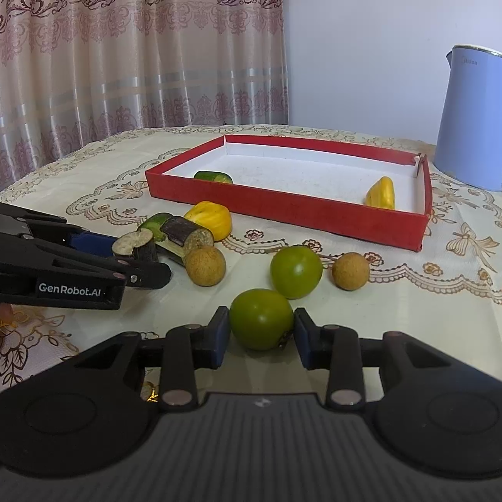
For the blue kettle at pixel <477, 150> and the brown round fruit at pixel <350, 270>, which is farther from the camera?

The blue kettle is deeper.

